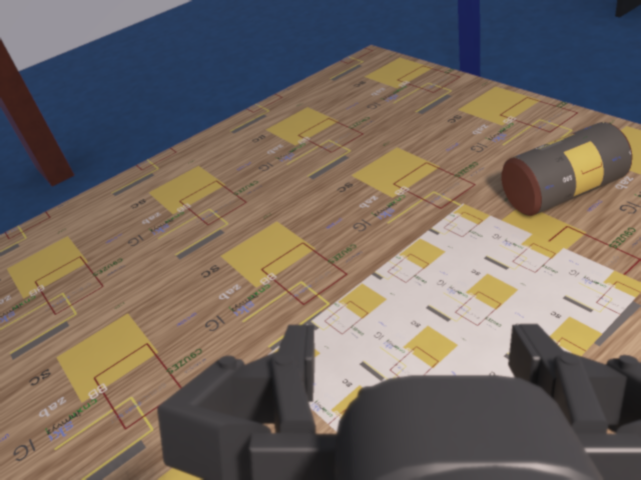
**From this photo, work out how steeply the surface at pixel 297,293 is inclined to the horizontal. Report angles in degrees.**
0°

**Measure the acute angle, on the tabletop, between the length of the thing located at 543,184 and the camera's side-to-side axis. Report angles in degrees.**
22°

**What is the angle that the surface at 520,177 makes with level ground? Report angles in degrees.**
90°

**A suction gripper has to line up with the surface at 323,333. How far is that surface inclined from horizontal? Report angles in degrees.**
0°

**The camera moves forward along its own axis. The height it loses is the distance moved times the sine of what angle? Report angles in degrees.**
39°

